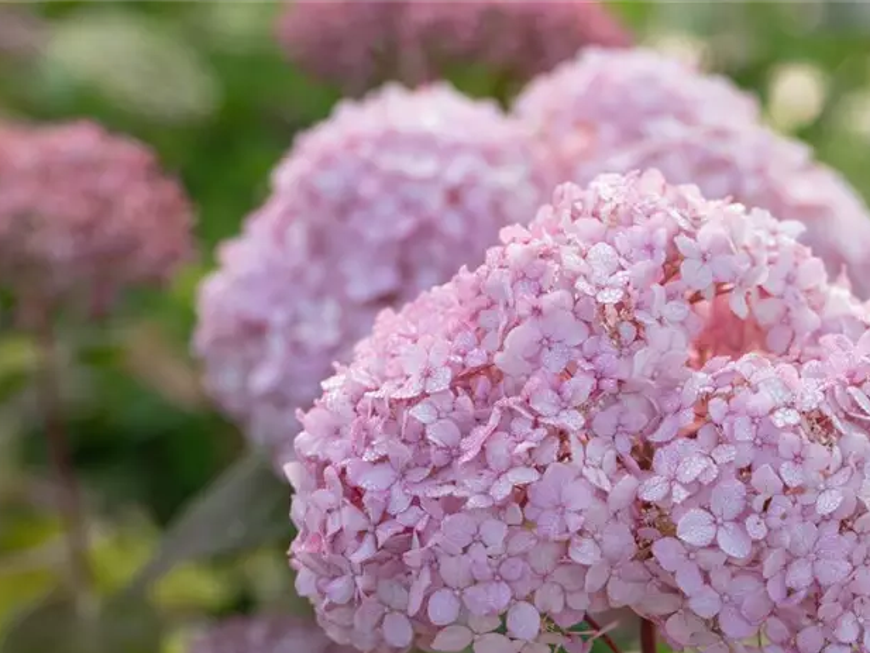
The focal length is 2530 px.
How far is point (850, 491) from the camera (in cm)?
52.2
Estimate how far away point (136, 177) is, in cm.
83.9
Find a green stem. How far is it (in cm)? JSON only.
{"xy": [62, 459], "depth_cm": 90.1}
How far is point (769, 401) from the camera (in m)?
0.526
